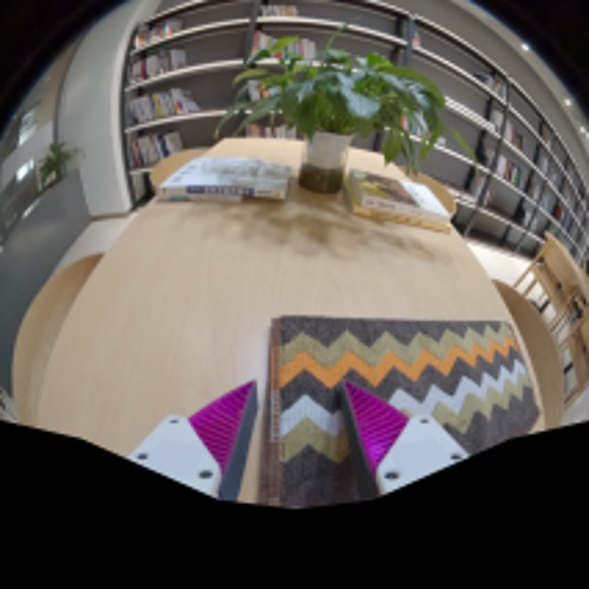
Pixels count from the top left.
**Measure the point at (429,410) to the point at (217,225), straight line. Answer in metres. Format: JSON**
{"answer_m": 0.37}

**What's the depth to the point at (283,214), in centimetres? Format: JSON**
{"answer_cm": 39}

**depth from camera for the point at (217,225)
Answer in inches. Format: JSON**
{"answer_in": 14}

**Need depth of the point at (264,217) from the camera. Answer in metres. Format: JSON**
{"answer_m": 0.38}

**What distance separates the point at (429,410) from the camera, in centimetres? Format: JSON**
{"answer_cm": 17}

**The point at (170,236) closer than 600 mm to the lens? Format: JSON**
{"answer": true}

